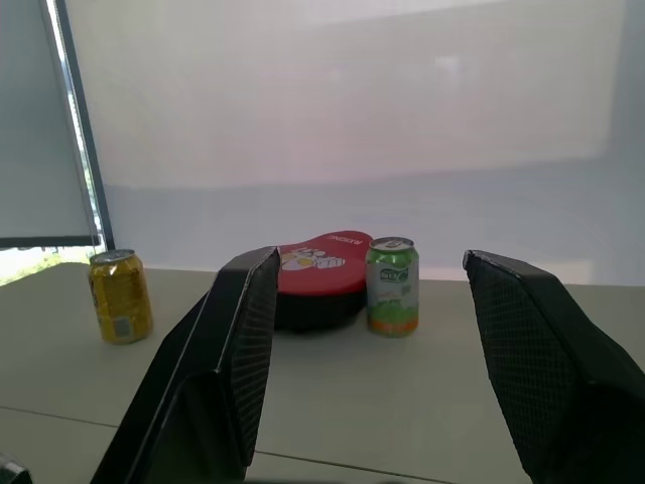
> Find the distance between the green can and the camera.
The green can sits about 46 cm away.
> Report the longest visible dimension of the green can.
12 cm or so.
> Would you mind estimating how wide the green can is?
Somewhere near 6 cm.
